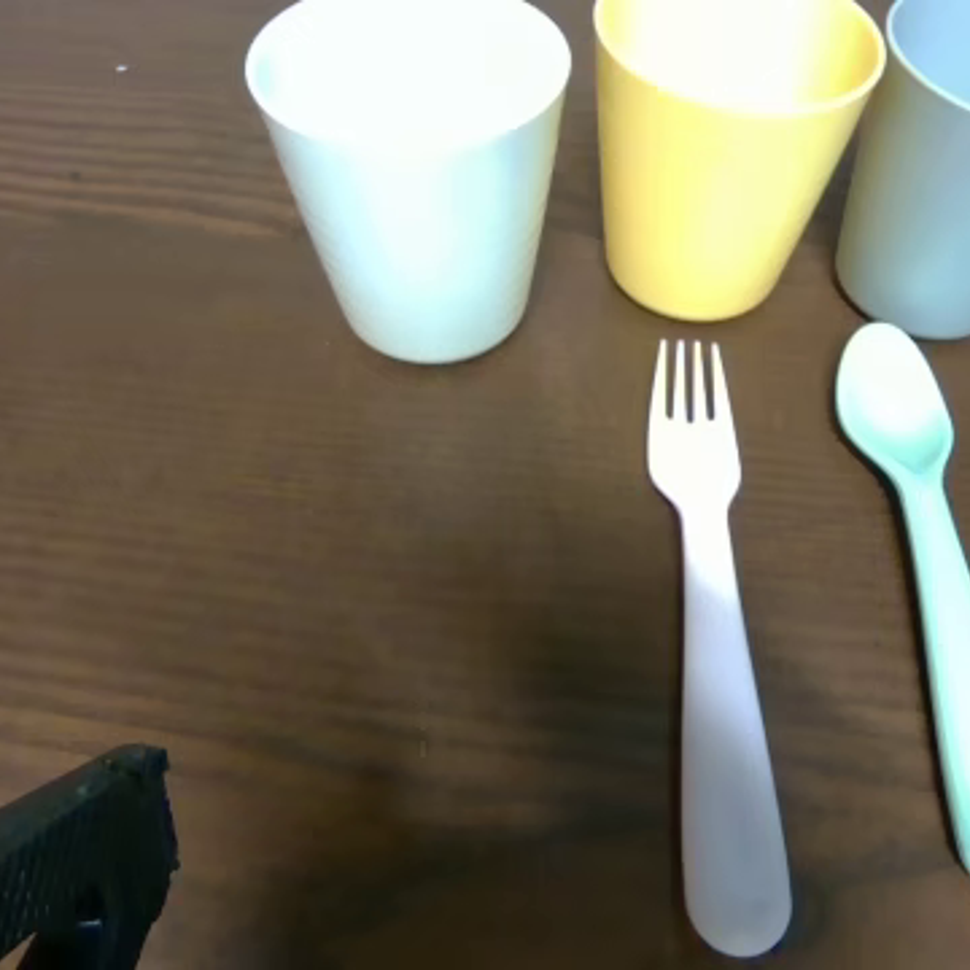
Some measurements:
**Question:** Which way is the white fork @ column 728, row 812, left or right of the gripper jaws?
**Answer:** Right

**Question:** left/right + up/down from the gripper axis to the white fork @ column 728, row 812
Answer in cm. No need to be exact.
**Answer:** 3 centimetres to the right; 8 centimetres down

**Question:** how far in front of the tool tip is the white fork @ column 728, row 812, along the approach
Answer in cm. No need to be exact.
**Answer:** 7 centimetres

